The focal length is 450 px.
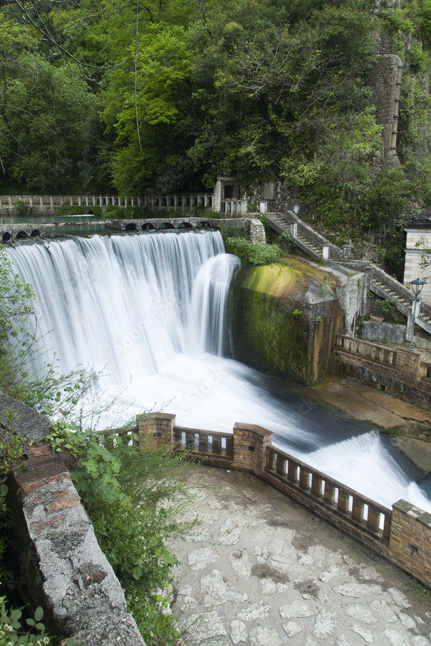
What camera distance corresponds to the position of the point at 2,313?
9.09 metres

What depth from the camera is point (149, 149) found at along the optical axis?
24603 millimetres

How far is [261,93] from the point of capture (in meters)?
20.9

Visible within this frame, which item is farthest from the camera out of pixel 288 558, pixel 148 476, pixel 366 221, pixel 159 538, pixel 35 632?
pixel 366 221

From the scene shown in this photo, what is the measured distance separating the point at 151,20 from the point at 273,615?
27920 mm

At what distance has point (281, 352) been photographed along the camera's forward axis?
14.4 m

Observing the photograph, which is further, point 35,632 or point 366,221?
point 366,221

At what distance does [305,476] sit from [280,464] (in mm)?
526

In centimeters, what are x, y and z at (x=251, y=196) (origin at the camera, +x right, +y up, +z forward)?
(185, 641, 2259)

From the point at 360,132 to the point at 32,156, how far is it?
23596 mm

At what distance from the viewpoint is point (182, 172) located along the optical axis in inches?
964

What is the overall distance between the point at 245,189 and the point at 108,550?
20.9 metres

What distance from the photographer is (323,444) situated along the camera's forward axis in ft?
33.7

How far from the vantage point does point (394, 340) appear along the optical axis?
607 inches

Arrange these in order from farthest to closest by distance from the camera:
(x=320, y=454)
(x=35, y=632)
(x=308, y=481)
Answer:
1. (x=320, y=454)
2. (x=308, y=481)
3. (x=35, y=632)

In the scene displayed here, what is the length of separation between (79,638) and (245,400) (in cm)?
1000

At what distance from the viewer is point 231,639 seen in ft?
16.6

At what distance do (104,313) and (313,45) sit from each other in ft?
49.9

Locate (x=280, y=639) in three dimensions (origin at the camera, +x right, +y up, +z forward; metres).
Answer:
(0.75, -3.65, 5.18)

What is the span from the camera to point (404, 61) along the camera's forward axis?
2194 cm

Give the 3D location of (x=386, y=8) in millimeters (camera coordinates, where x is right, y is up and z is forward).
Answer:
(8210, 15120, 21261)

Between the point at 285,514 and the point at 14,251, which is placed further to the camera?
the point at 14,251

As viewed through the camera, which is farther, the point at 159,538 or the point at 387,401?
the point at 387,401
